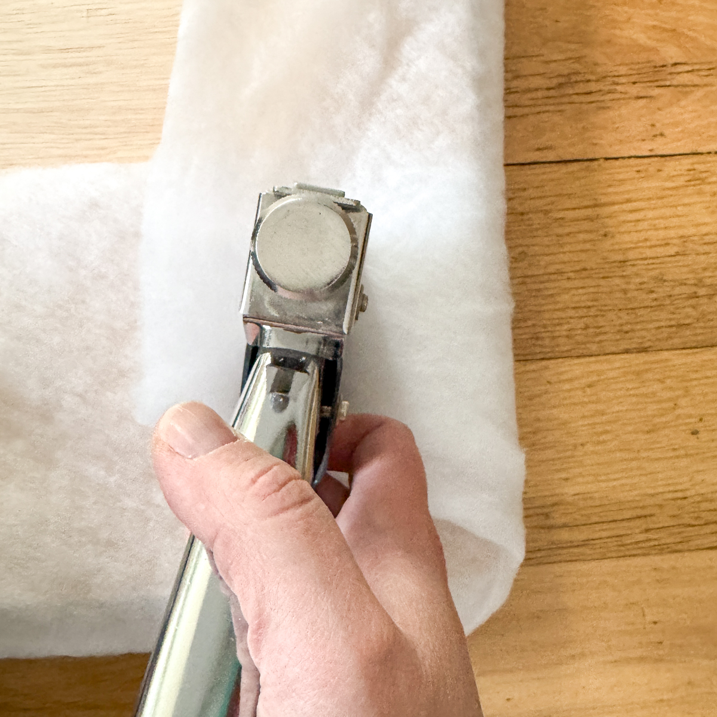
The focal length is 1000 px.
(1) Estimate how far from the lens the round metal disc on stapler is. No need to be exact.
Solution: Around 188 millimetres.
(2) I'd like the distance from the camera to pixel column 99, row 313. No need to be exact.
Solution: About 239 millimetres from the camera.
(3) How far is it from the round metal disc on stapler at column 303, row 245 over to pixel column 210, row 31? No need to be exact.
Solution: My estimate is 86 millimetres.
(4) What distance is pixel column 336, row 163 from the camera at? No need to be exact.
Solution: I'd say 247 millimetres.
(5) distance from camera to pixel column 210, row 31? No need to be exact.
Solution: 245 millimetres from the camera.
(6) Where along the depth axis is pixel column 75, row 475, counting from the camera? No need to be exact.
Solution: About 237 millimetres.
